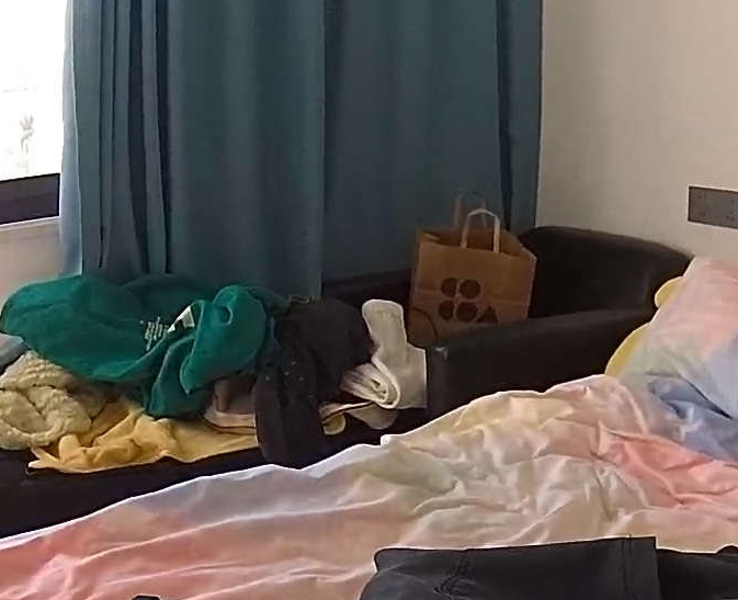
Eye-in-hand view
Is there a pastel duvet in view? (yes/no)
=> Yes.
